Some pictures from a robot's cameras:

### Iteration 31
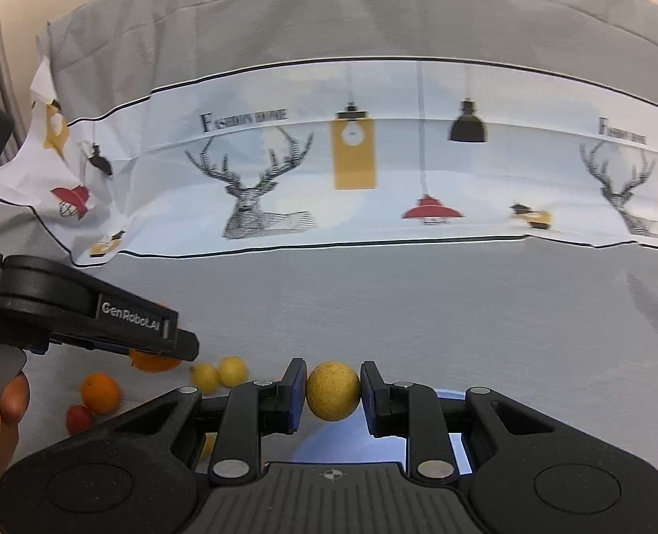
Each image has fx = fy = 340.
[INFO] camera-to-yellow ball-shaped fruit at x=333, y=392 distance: 127mm.
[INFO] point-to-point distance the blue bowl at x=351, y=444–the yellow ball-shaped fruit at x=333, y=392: 123mm.
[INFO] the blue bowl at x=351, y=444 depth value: 222mm.
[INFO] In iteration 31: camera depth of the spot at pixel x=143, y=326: 122mm.

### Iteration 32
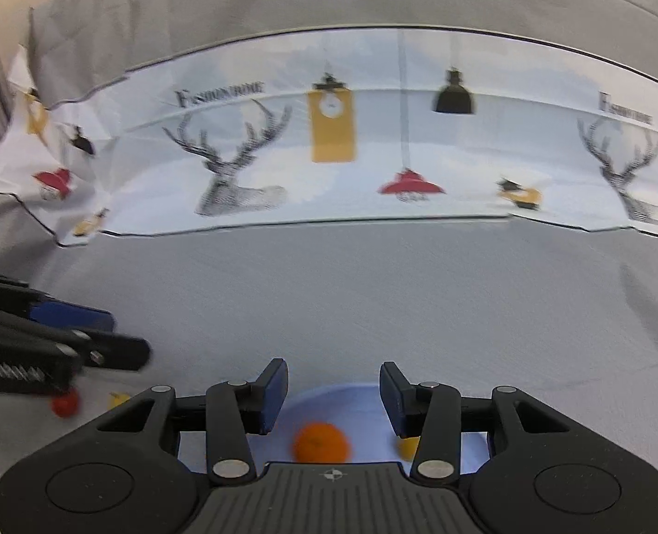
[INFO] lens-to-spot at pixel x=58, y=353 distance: 105mm.
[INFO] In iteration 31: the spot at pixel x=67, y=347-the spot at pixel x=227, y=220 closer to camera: The spot at pixel x=67, y=347.
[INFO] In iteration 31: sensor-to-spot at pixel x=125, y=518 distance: 35mm.
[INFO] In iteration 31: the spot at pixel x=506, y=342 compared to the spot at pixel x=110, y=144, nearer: The spot at pixel x=506, y=342.
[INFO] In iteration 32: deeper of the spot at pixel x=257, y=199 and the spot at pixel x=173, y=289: The spot at pixel x=257, y=199.
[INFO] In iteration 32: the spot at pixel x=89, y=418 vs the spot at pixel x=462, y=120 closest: The spot at pixel x=89, y=418.
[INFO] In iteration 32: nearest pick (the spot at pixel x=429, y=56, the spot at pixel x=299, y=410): The spot at pixel x=299, y=410.
